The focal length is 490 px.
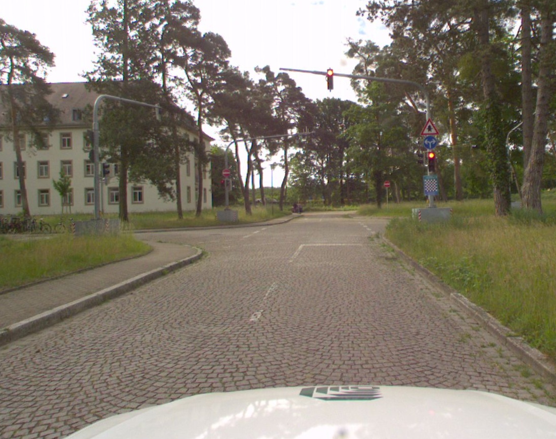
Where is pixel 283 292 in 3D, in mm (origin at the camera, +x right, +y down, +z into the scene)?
(152, 1208, 8327)

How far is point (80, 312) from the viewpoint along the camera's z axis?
27.3 feet

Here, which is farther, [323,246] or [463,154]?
[463,154]

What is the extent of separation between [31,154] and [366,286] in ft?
214

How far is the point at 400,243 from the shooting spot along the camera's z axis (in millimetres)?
15317

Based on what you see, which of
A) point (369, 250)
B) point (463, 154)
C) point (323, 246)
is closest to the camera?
point (369, 250)

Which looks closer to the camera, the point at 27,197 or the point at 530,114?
the point at 530,114

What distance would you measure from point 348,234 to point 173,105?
70.6ft

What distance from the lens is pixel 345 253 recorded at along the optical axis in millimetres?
14508

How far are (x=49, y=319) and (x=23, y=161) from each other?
64636 mm

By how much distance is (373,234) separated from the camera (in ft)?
73.2

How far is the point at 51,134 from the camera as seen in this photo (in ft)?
212

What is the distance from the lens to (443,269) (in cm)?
973

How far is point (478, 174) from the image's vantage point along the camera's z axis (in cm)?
4064

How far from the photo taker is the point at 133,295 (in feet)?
31.6

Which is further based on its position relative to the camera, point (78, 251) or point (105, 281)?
point (78, 251)

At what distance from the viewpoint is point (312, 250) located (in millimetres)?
15495

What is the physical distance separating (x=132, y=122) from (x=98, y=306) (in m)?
27.4

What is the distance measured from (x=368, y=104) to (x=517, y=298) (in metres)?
47.8

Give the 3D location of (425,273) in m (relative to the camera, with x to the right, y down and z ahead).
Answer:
(3.17, 1.11, 10.07)

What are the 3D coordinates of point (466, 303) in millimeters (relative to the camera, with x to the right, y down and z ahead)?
(2781, 1216, 6945)

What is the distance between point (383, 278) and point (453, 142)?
36640 millimetres

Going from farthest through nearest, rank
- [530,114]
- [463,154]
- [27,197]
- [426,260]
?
[27,197]
[463,154]
[530,114]
[426,260]
